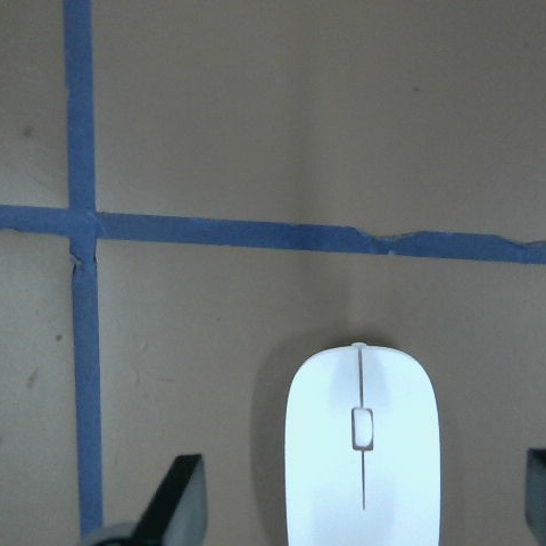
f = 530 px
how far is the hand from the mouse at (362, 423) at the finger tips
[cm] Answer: 2.8
